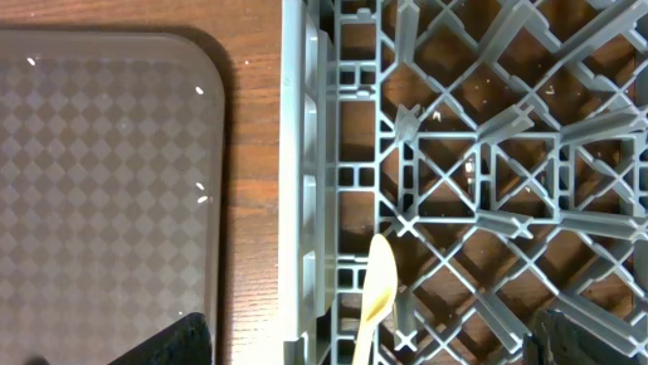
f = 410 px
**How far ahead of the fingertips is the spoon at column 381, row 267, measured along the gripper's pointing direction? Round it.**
Approximately 0.14 metres.

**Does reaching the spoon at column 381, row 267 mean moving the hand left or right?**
Right.

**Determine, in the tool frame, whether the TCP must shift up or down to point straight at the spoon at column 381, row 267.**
Down.

